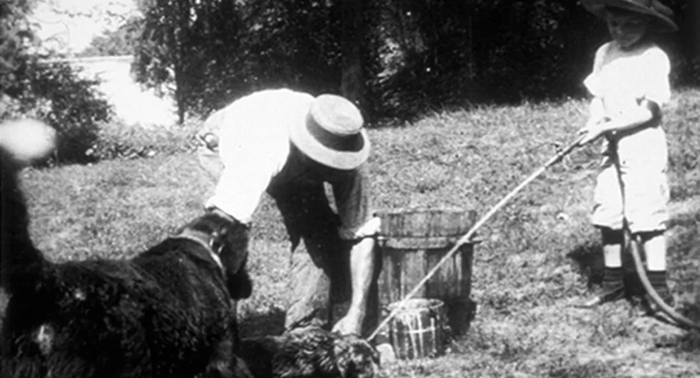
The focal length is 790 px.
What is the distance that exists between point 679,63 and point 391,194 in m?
7.42

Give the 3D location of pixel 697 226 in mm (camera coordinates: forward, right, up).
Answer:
(6777, 2980, -320)

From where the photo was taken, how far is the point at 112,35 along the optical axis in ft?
66.8

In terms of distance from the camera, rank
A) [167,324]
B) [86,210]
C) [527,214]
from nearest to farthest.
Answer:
[167,324] → [527,214] → [86,210]

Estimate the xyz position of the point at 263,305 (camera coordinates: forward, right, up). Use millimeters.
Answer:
(5805, -634, -856)

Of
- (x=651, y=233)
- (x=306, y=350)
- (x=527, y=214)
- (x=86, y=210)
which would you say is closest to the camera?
(x=306, y=350)

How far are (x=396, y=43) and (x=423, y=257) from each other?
14506 millimetres

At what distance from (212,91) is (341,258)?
635 inches

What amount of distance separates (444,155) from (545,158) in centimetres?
127

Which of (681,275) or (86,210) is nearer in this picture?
(681,275)

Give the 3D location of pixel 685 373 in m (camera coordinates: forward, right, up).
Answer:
(4.13, 1.75, -0.97)

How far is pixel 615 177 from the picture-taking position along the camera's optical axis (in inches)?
203

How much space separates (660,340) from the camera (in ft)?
15.3

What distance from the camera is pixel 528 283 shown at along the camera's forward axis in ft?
19.8

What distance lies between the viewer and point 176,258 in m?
3.32

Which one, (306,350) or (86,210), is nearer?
(306,350)

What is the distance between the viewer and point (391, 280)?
4773mm

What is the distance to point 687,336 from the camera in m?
4.63

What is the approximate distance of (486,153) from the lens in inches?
375

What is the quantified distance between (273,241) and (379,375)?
3781 mm

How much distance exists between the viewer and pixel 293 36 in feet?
65.0

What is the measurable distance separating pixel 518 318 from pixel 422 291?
91 cm

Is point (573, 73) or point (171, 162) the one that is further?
point (573, 73)
